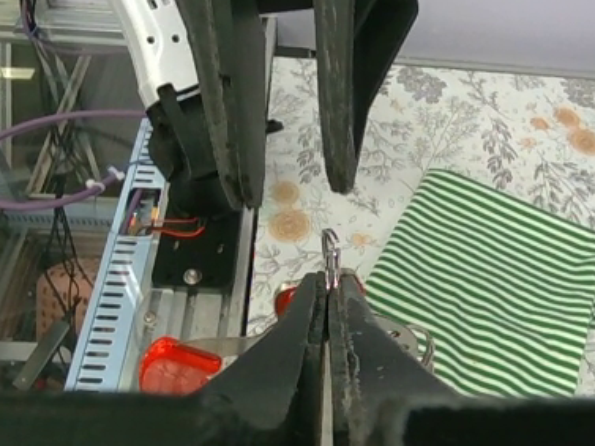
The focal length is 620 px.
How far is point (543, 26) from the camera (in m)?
0.791
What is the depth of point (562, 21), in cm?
78.4
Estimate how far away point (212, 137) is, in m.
0.146
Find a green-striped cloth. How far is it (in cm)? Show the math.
Location: (494, 273)
Endpoints: (382, 250), (586, 336)
Span in pixels = sqrt((586 - 382)^2 + (336 - 250)^2) = 221 px
Physical span: about 18.9 cm
Distance from the camera = focal length * physical span / span in pixels = 620 * 18.9 / 221 = 53.0 cm
